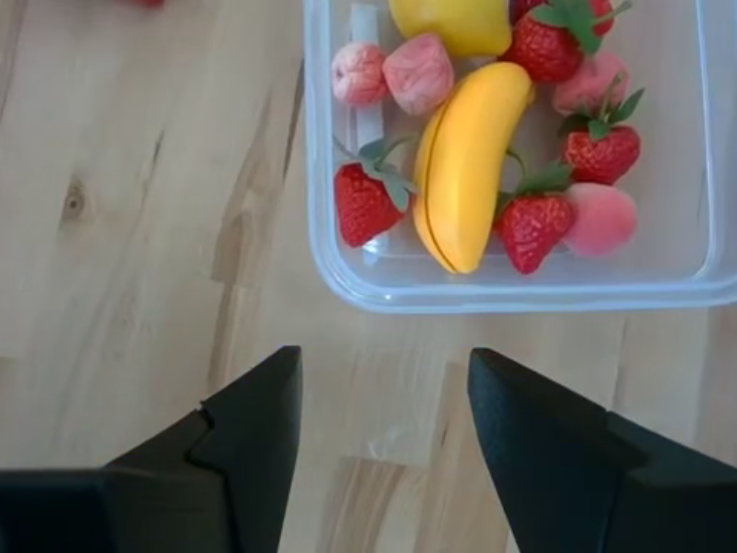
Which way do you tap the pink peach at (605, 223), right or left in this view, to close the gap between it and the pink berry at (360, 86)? left
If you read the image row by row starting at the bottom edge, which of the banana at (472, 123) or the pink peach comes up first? the pink peach
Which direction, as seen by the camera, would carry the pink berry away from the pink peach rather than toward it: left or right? left
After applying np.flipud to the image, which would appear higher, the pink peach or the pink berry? the pink peach
